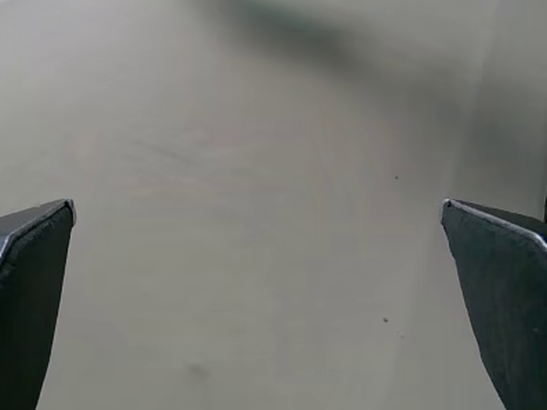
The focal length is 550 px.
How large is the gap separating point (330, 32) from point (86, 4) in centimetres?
16.4

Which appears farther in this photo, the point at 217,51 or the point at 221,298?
the point at 217,51

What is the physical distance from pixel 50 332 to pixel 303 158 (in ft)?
0.702

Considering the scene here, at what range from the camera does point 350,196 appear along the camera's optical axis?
280 millimetres

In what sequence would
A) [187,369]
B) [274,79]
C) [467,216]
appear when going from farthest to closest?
1. [274,79]
2. [187,369]
3. [467,216]

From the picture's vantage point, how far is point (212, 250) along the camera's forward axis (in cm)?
23.6

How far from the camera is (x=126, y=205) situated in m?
0.242

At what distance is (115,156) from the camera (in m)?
0.259

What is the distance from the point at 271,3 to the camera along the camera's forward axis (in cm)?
38.1

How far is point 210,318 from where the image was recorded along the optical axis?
21.4 cm

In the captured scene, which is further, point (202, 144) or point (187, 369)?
point (202, 144)

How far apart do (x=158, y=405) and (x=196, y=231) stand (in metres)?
0.079

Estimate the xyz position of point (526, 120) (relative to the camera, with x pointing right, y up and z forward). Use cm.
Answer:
(16.2, 5.4, 36.4)

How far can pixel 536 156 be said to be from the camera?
340 mm

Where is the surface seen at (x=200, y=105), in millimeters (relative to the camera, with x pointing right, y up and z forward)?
(-40, 55, 296)

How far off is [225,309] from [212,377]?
29 millimetres

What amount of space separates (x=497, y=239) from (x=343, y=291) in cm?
15.5

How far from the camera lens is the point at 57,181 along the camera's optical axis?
0.797 ft

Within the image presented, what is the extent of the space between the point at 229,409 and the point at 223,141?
0.138 m

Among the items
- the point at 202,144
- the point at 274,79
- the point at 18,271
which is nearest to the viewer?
the point at 18,271

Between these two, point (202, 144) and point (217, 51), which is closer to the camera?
point (202, 144)

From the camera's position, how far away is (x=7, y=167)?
240 millimetres

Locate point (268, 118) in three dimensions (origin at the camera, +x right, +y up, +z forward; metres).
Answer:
(-0.003, 0.048, 0.301)
